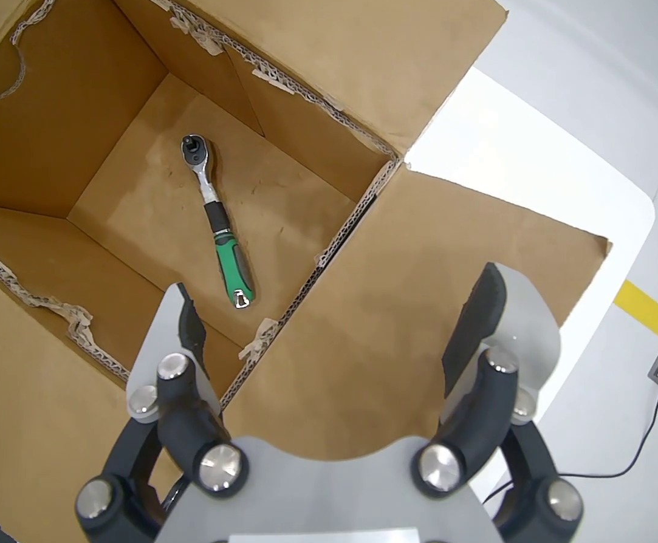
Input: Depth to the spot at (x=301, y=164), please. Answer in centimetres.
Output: Estimated at 35.3 centimetres.
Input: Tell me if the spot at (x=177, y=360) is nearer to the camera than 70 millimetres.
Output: Nope.
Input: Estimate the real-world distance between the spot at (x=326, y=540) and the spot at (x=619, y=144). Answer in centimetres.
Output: Around 151.7 centimetres, point to point.
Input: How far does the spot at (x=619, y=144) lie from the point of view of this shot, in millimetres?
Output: Close to 967 millimetres.
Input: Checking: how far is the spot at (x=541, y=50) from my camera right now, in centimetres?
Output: About 96.9 centimetres.
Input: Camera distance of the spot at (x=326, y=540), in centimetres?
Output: Maybe 5.3 centimetres.
